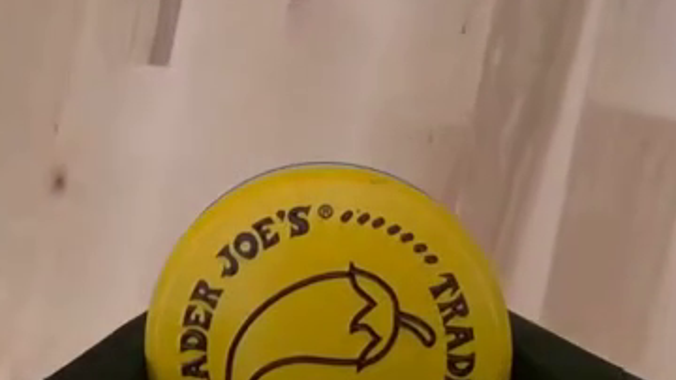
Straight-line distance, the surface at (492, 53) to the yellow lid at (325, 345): 22.7 cm.
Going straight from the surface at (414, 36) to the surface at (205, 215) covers 21.4 cm.
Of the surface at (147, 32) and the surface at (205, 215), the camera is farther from the surface at (147, 32).
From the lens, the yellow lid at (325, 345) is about 7.3 cm away.
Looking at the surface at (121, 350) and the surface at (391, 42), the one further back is the surface at (391, 42).
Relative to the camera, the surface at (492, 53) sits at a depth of 27.6 cm.
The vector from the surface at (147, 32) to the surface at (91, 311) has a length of 12.6 cm.
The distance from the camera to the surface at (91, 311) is 25.4 cm.
